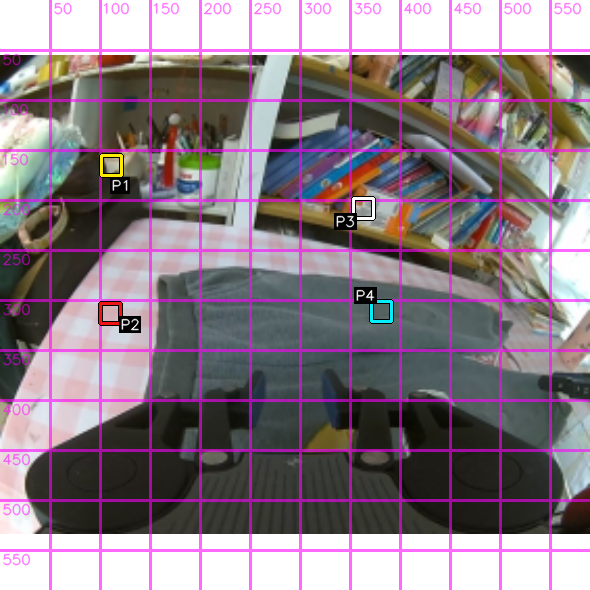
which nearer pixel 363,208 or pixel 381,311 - Pixel 381,311
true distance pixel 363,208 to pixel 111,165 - 52.7 cm
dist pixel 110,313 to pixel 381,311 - 34.3 cm
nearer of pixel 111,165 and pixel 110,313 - Pixel 110,313
